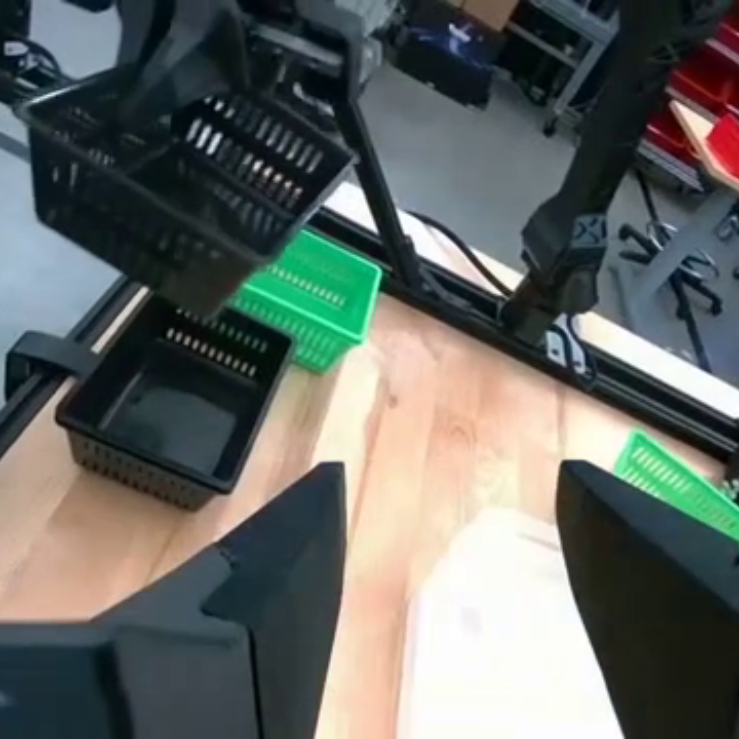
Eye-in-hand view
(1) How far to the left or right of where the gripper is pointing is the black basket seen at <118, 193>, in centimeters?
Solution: left by 11
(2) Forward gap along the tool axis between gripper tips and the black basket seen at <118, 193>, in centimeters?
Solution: 16
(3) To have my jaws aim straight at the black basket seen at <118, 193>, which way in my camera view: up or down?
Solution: up
